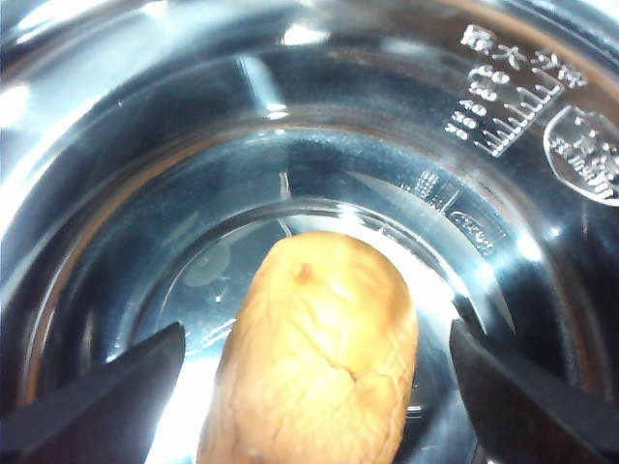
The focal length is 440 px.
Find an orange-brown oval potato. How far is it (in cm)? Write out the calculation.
Position in the image: (316, 366)
Edges: (227, 340), (412, 377)
Size in pixels = √((412 − 227)² + (377 − 340)²) = 189 px
True size ≈ 4.6 cm
Depth = focal length × true size ÷ size in pixels = 440 × 4.6 ÷ 189 = 10.7 cm
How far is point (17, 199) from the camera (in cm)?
12.9
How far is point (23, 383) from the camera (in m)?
0.152
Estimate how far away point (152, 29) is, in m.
0.112
